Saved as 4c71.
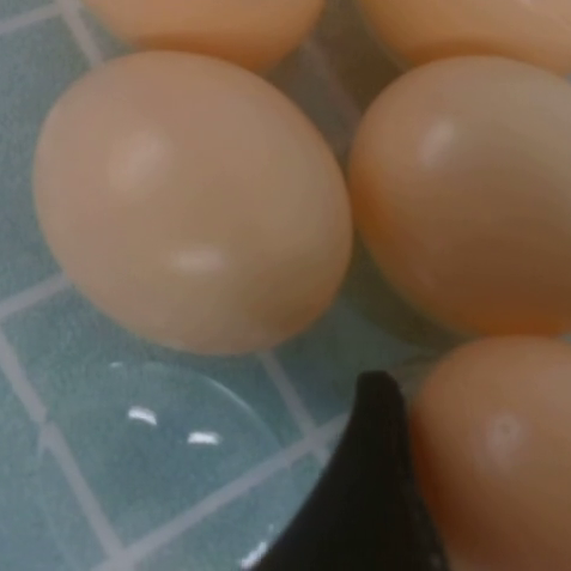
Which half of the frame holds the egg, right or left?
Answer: Left.
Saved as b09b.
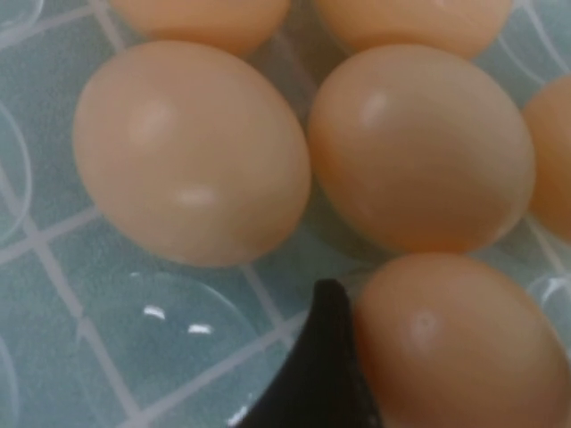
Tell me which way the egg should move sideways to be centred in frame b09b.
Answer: Right.
